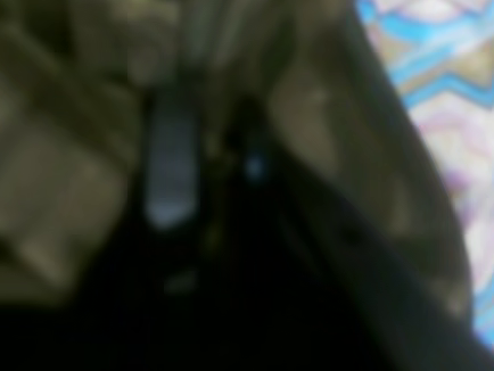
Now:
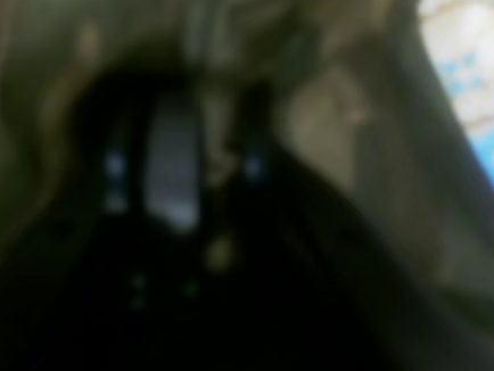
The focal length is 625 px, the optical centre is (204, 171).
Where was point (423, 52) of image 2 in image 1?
hidden
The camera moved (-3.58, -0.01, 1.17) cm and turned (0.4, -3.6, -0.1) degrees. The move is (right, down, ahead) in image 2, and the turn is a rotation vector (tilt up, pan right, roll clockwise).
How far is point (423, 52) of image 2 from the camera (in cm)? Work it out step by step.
Same point in image 1: hidden, so can't triangulate
Depth ≈ 12.5 cm
